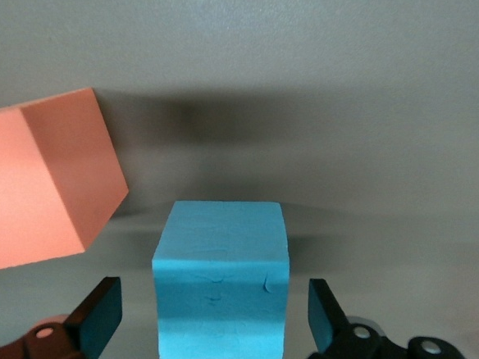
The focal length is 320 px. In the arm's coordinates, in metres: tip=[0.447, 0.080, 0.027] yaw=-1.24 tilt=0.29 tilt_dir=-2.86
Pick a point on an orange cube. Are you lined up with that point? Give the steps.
Orange cube: pixel (37, 179)
Where the gripper would land: (216, 285)
Offset right in the picture ≈ -0.064 m
Offset up in the picture ≈ 0.070 m
Picture right, in the arm's axes = (cos(yaw), sin(yaw)) = (cos(-1.24), sin(-1.24)) = (0.325, -0.946)
Picture up, in the arm's axes = (-sin(yaw), cos(yaw)) = (0.946, 0.325)
Move = offset right · picture right + offset up · picture up = -0.064 · (0.325, -0.946) + 0.070 · (0.946, 0.325) = (0.045, 0.083) m
New position = tip + move = (0.447, 0.080) + (0.045, 0.083) = (0.492, 0.163) m
Length of the move = √(0.045² + 0.083²) = 0.094 m
Lined up (within 0.02 m)? 0.094 ≥ 0.02, so no
